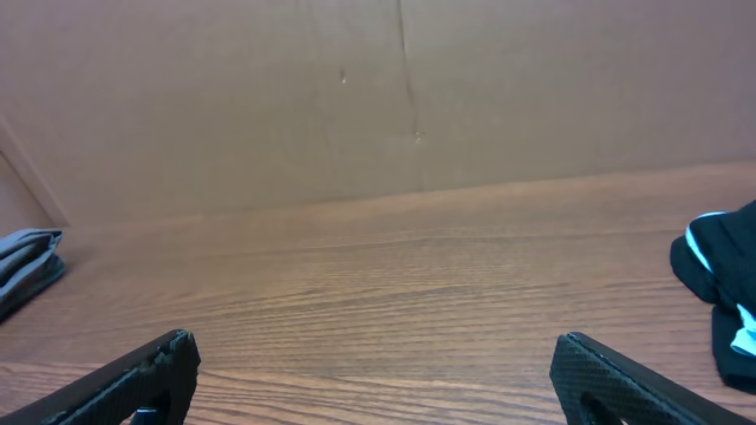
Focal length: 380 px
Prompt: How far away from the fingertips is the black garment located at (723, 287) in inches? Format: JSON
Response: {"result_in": 13.9}

